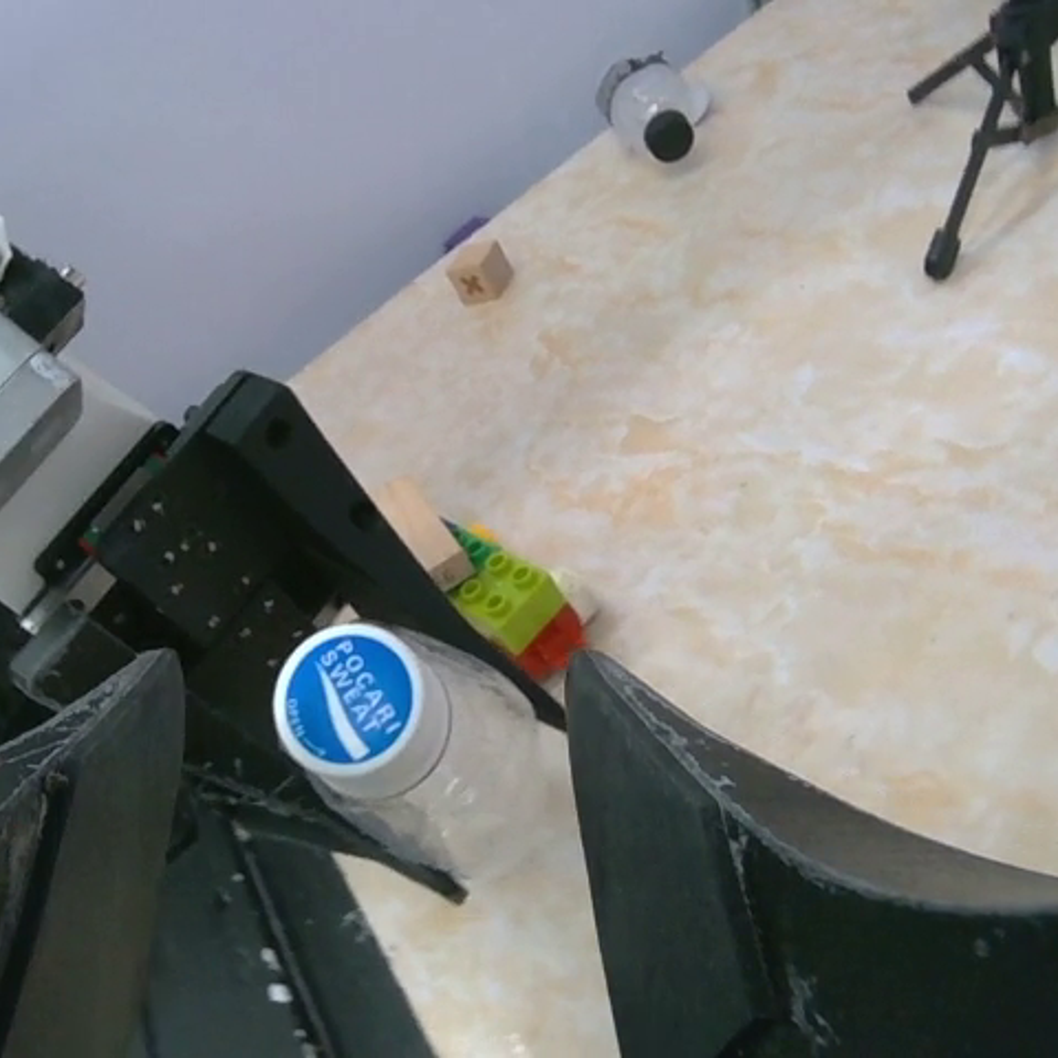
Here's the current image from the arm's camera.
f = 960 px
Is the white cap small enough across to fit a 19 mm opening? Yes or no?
No
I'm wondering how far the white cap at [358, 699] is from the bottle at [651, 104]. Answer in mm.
596 mm
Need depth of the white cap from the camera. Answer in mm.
178 mm
